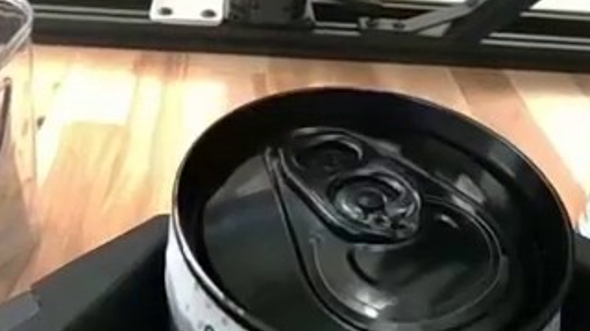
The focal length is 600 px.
camera-to-soda can located at (368, 209) distance ... 8.4 cm
the surface at (350, 39) camera distance ... 42.8 cm
range to the surface at (302, 328) ... 7.2 cm
camera distance difference the surface at (167, 32) vs the surface at (246, 209) ... 32.9 cm
estimated depth of the surface at (435, 198) ... 8.9 cm
the surface at (350, 39) to the soda can located at (368, 209) dist ... 35.8 cm
